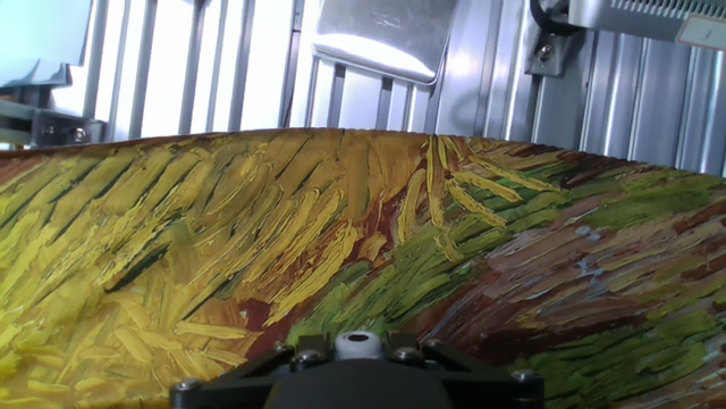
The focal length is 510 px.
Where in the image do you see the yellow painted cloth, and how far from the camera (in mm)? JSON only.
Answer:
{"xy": [228, 261], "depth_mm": 424}

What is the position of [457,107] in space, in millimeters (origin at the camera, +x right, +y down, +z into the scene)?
(75, -76, 420)

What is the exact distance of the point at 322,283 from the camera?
0.42 meters

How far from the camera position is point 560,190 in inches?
16.41

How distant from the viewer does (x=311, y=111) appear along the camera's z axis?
16.57 inches

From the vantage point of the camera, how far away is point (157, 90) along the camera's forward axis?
0.42 m

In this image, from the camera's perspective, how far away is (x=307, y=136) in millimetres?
415

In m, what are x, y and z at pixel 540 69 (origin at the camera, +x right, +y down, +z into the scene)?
(0.140, -0.105, 0.415)

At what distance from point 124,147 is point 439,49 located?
0.27 m

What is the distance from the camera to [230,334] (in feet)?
1.39

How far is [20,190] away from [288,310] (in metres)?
0.24

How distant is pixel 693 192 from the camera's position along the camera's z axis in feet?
1.35

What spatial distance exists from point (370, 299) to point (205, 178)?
0.548 feet

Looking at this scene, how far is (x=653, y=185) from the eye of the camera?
41.3 centimetres

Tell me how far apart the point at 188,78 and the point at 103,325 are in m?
0.21
